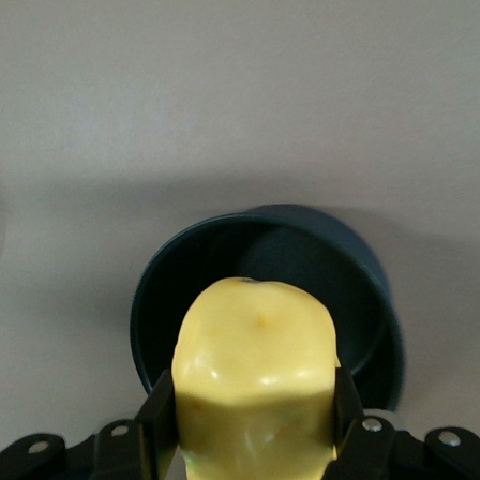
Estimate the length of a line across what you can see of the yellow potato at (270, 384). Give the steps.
True span ~ 5.5 cm
Endpoints: (174, 384), (335, 384)
Apparent span = 335 - 174 = 161 px
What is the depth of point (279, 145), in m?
0.310
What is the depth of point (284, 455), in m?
0.133
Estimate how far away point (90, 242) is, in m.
0.366
